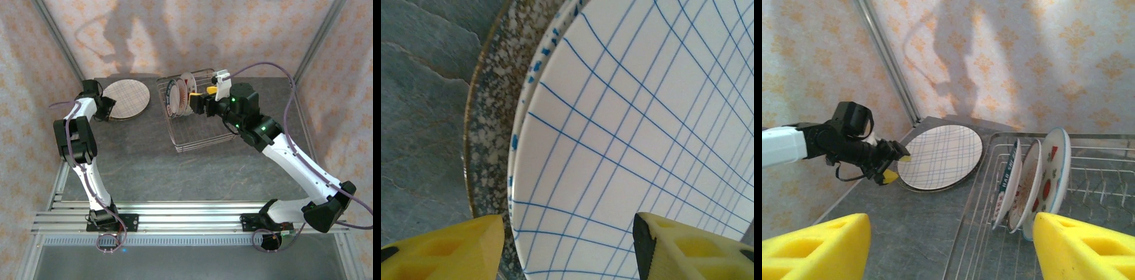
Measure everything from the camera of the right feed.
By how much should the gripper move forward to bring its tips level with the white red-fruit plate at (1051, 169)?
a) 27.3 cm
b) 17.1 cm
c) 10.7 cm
a) 27.3 cm
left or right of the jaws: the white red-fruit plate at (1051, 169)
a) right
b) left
a) right
